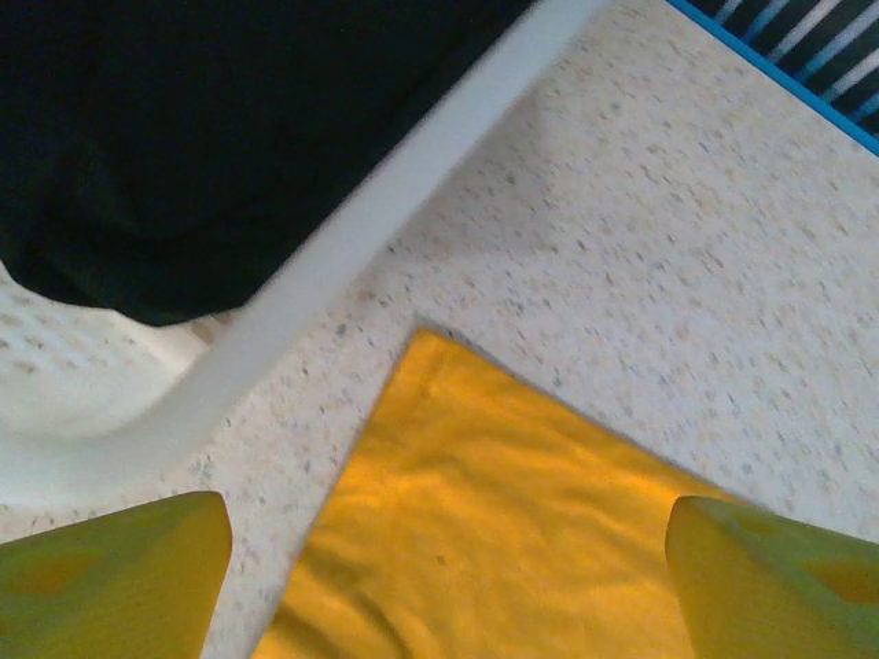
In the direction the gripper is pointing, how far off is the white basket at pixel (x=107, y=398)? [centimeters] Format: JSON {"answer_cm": 10.0}
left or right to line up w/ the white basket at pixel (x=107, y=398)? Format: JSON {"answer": "left"}
